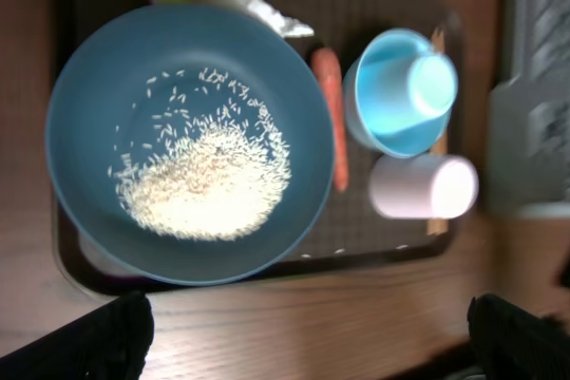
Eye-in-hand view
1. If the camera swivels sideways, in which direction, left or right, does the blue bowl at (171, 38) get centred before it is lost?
left
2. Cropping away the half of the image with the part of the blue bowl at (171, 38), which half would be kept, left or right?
right
